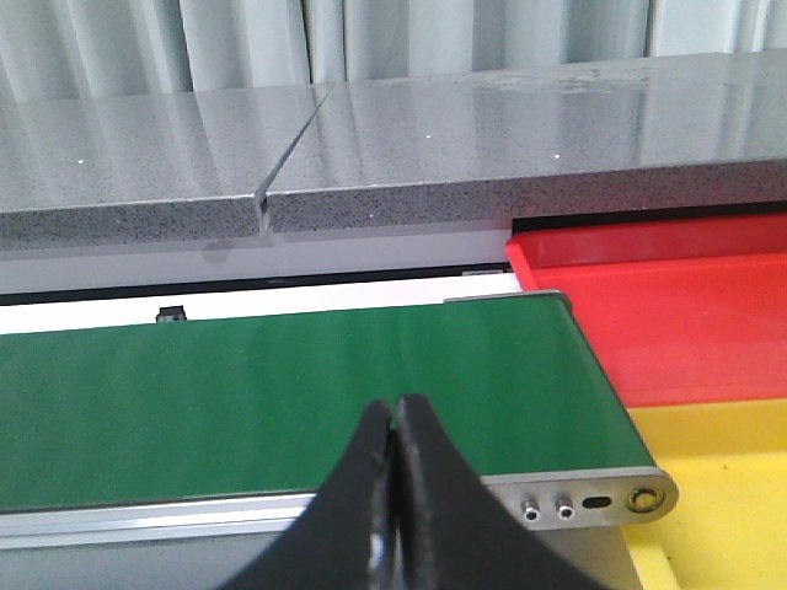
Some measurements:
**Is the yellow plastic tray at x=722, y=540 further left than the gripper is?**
no

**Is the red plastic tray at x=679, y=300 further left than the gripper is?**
no

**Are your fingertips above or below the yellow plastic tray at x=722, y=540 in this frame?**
above

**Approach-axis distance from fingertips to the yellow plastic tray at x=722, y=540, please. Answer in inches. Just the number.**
5.2

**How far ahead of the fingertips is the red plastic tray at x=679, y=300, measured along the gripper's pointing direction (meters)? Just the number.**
0.360

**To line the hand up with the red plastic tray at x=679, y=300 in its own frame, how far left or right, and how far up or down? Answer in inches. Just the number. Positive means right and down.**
[9.0, 4.6]

